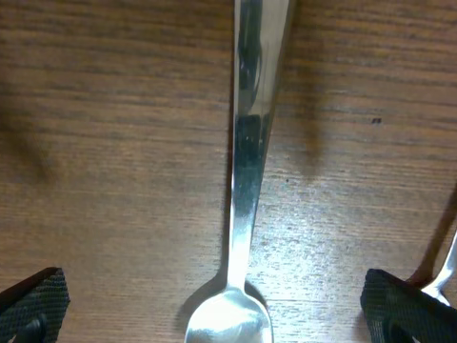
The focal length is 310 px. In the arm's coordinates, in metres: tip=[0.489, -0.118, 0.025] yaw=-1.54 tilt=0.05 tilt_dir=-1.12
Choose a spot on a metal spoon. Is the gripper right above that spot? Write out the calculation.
Metal spoon: pixel (229, 319)
Spot straight below the gripper: (207, 226)
Gap right in the image ≈ 0.010 m
Gap up in the image ≈ -0.046 m
Image right, in the arm's axes = (cos(yaw), sin(yaw)) = (cos(-1.54), sin(-1.54)) = (0.031, -1.000)
Image up, in the arm's axes = (-sin(yaw), cos(yaw)) = (1.000, 0.031)
Move = gap right × image right + gap up × image up = 0.010 × (0.031, -1.000) + (-0.046) × (1.000, 0.031) = (-0.046, -0.011) m
New position = tip + move = (0.489, -0.118) + (-0.046, -0.011) = (0.443, -0.129) m
Distance to move = √((-0.046)² + (-0.011)²) = 0.047 m
Lined up (within 0.02 m)? 0.047 ≥ 0.02, so no
